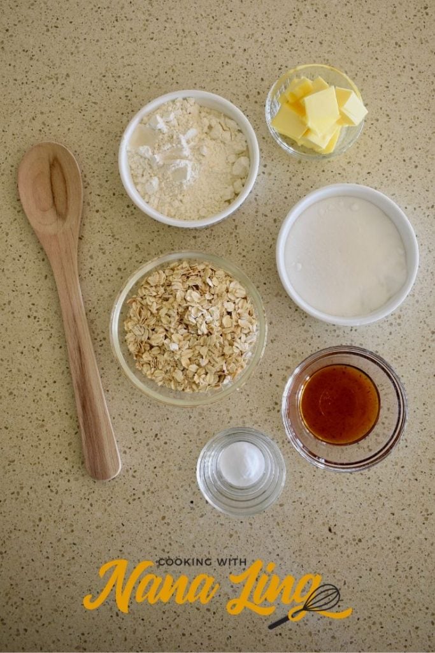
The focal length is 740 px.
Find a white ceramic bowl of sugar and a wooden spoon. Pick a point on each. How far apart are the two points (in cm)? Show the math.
White ceramic bowl of sugar: pixel (388, 212), depth ~ 64.1 cm
Wooden spoon: pixel (60, 247), depth ~ 65.3 cm
Offset across the image ~ 28.8 cm
Depth offset = 65.3 - 64.1 = 1.2 cm
Total distance = sqrt(offset across the image**2 + depth offset**2) = sqrt(28.8**2 + 1.2**2) = 28.8 cm
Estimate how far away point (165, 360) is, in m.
0.634
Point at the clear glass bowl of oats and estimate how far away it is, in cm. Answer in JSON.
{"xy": [188, 328], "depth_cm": 62.8}
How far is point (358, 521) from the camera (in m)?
0.656
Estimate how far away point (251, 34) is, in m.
0.674
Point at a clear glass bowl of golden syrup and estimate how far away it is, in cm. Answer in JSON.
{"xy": [344, 409], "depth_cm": 63.4}
